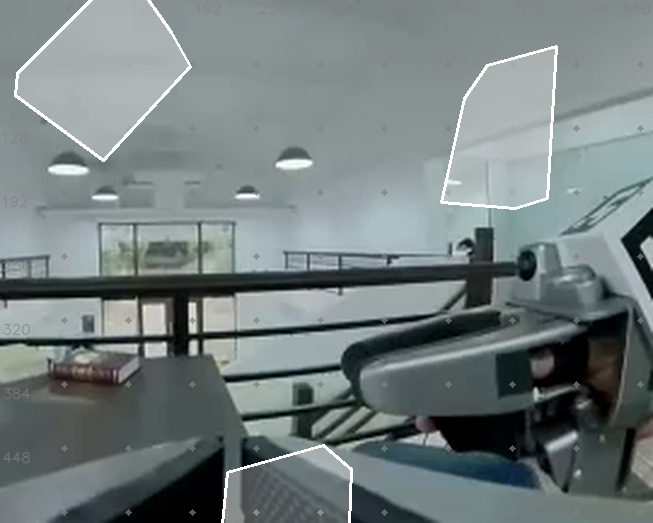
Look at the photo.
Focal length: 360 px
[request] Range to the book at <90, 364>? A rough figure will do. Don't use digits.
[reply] Eighty-six centimetres
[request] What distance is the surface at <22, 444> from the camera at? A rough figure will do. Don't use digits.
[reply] Forty-nine centimetres
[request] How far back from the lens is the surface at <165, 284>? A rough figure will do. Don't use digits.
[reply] One hundred twenty-three centimetres
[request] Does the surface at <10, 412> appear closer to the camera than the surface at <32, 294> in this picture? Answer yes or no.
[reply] Yes
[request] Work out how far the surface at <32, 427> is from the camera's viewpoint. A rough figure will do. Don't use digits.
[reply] Fifty-six centimetres
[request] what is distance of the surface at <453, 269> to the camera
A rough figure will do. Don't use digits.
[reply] One hundred eighty-seven centimetres
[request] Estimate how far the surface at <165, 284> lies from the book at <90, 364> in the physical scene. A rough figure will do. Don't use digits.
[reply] Forty-three centimetres
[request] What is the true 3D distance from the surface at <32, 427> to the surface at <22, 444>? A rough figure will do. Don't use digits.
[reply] Eight centimetres
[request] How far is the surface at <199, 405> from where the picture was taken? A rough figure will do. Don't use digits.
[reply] Eighty centimetres
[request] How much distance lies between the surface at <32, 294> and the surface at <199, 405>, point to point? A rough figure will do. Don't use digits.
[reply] Seventy-nine centimetres
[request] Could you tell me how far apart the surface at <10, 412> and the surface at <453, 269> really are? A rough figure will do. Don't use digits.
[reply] One hundred eighty-seven centimetres
